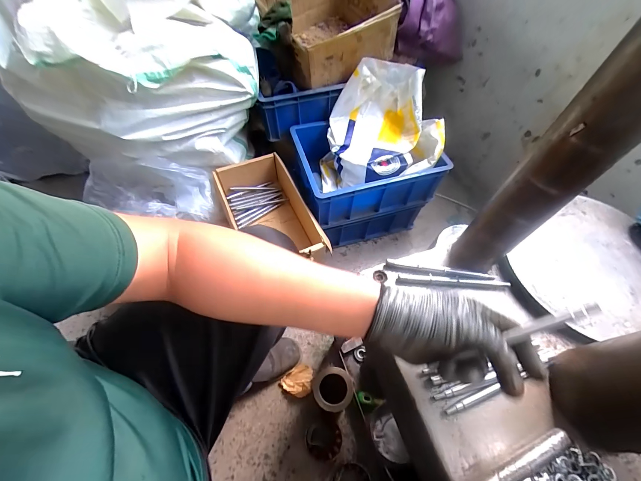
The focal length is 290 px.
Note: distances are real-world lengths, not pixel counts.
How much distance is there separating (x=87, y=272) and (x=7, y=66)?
2.341ft

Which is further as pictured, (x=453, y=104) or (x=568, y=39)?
(x=453, y=104)

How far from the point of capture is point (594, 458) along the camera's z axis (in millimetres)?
329

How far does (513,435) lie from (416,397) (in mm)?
115

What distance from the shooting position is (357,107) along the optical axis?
0.838m

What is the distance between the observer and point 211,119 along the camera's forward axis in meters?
0.752

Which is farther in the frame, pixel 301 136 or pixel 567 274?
pixel 301 136

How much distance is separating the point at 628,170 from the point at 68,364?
107.4cm

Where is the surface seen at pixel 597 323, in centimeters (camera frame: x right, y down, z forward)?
(37.7, 11.2, 39.3)

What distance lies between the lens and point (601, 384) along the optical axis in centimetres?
31.8

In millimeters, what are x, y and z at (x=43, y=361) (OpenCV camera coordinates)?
(-201, 88, 210)

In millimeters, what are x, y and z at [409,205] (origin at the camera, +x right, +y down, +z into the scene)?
(274, -107, 890)

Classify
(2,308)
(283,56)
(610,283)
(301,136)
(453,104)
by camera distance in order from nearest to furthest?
(2,308), (610,283), (283,56), (301,136), (453,104)

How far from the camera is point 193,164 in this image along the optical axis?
0.853 metres

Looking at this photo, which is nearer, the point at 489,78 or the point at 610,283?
the point at 610,283

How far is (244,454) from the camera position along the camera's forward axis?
67.3 centimetres

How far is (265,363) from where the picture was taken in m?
0.716

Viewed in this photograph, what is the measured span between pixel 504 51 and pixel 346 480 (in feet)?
4.113

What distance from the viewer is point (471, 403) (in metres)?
0.351

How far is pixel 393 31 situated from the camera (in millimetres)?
775

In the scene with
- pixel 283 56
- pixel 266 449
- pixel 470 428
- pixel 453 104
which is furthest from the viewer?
pixel 453 104

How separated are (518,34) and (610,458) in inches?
40.62

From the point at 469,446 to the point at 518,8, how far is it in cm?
110.5
